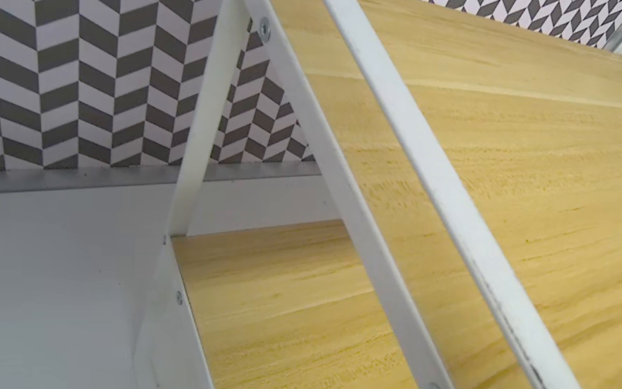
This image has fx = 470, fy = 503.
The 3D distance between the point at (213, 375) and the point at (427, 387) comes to 17.2 cm.
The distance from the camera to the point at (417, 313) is 11.4 cm.
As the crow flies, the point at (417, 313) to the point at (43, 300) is 38.8 cm.
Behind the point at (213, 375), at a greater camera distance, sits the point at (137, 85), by 20.6 cm.
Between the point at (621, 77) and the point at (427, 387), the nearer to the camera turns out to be the point at (427, 387).
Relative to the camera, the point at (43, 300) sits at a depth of 42.8 cm.
